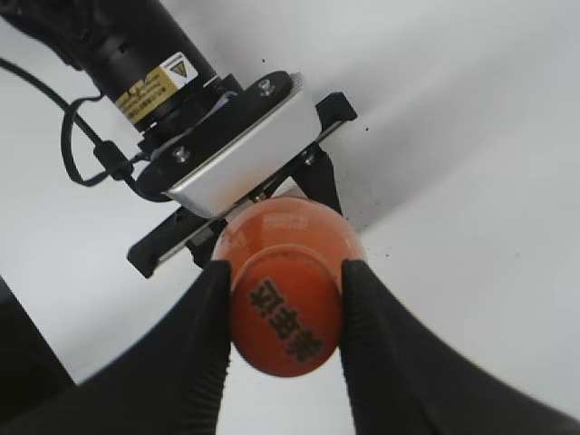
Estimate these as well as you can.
What is the distance between the camera and the cap @ <287, 327>?
A: 104 millimeters B: 971 millimeters C: 462 millimeters D: 219 millimeters
Answer:
A: 104 millimeters
What's the z-distance of the spot at <91, 302> from the camera?
A: 233 millimeters B: 350 millimeters
Answer:
B: 350 millimeters
What's the distance from my viewpoint to the spot at <166, 97>?
A: 390 millimeters B: 674 millimeters C: 1165 millimeters D: 225 millimeters
Answer:
D: 225 millimeters
Please tell me whether the spot at <403, 62> or the spot at <372, 380> is farther from the camera.
A: the spot at <372, 380> B: the spot at <403, 62>
Answer:
B: the spot at <403, 62>
Taking depth into account, what's the distance between the spot at <137, 353> and the cap @ <287, 327>?
A: 37 millimeters B: 25 millimeters C: 83 millimeters D: 56 millimeters
Answer:
A: 37 millimeters
What depth would a depth sensor at the camera report for the spot at <137, 353>?
A: 113 millimeters B: 77 millimeters
Answer:
B: 77 millimeters
